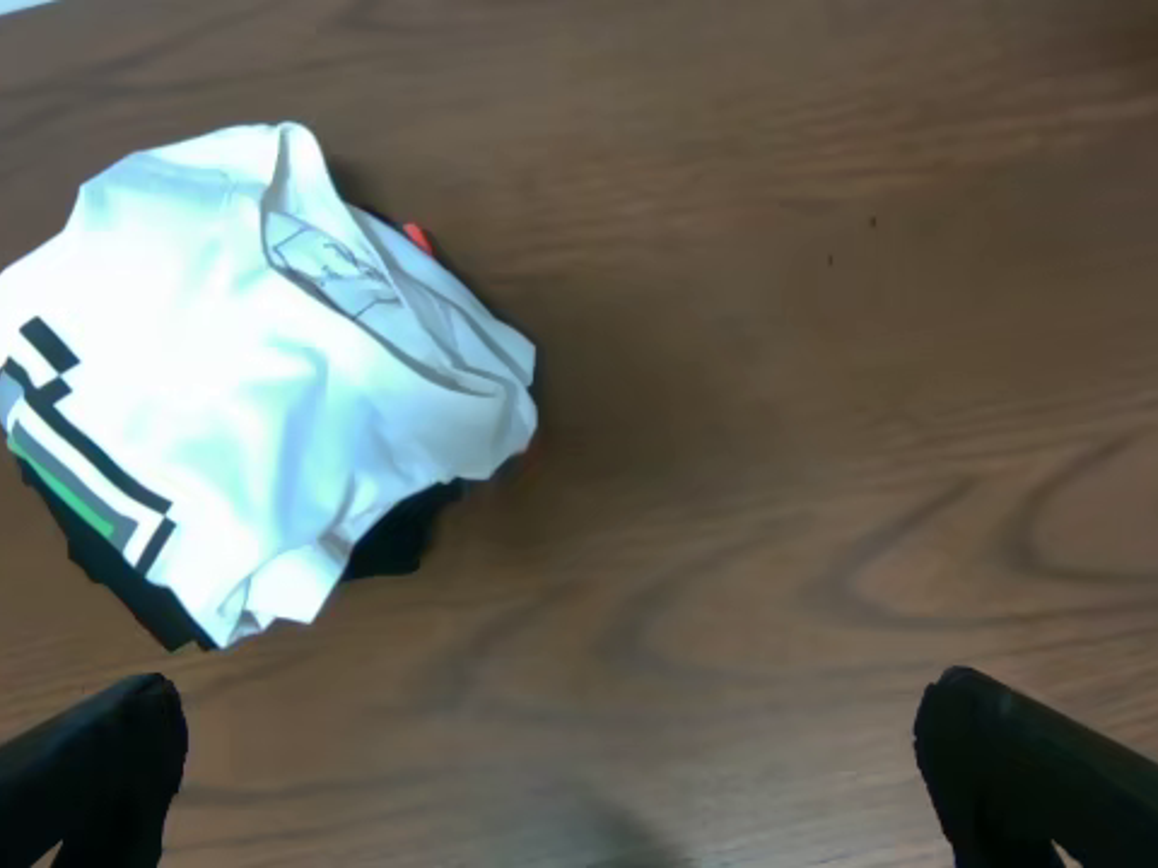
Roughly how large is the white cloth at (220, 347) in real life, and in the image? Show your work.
Real size ≈ 17.7 cm
Edge pixels: (75, 209), (387, 507)
Size in the image = √((387 - 75)² + (507 - 209)²) = 431 px
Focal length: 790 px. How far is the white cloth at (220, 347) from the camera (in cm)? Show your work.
Depth = focal length · real size / size in the image = 790 · 17.7 / 431 = 32.4 cm
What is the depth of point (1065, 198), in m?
0.46
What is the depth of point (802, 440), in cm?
42.5
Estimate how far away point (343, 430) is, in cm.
32.0
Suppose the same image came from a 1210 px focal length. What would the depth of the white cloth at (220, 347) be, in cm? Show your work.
Depth = focal length · real size / size in the image = 1210 · 17.7 / 431 = 49.7 cm
